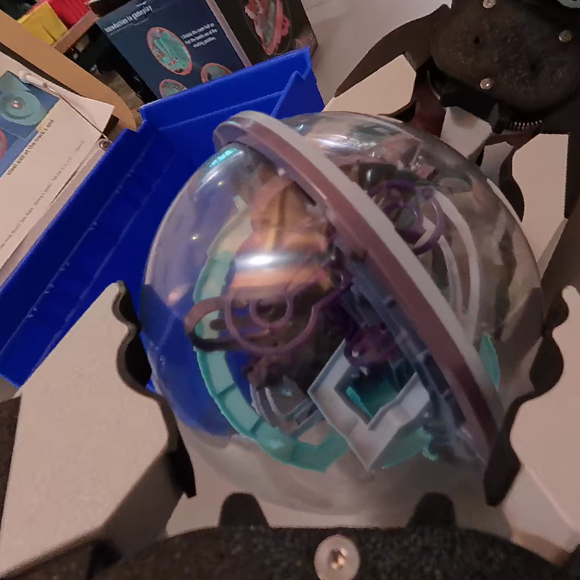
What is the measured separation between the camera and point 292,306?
0.311ft

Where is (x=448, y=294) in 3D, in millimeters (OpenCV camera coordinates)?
(42, 1, 91)

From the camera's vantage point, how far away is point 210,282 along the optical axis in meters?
0.106

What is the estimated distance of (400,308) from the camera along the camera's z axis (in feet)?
0.267

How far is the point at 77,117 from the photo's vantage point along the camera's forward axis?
1.333 feet

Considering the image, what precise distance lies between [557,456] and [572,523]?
0.041 feet

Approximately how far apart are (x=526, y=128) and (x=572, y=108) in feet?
0.067

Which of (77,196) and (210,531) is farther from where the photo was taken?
(77,196)

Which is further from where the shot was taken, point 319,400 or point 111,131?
point 111,131

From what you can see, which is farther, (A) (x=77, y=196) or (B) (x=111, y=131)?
(B) (x=111, y=131)

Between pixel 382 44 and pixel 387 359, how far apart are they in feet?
0.588

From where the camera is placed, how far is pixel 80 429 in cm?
7.7

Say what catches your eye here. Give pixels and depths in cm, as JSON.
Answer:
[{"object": "maze ball", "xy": [343, 294], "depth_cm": 9.1}]

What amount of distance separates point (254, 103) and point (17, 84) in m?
0.223

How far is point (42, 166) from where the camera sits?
37.8 cm

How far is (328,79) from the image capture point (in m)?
0.495

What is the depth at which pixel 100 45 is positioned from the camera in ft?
6.576

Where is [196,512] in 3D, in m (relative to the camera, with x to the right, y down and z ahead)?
(-0.058, 0.144, 0.243)
